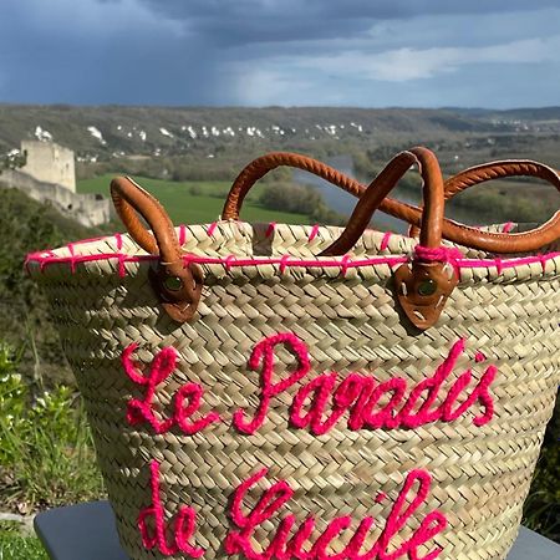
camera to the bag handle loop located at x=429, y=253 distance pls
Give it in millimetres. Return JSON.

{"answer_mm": 963}

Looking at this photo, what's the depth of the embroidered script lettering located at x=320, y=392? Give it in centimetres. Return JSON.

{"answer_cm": 99.3}

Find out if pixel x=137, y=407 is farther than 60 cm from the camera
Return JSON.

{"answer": true}

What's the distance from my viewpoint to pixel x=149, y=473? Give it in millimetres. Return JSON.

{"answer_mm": 1040}

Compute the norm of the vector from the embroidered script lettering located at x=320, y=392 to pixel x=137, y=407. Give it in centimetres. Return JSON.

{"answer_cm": 16.0}

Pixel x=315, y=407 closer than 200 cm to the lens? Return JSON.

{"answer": true}

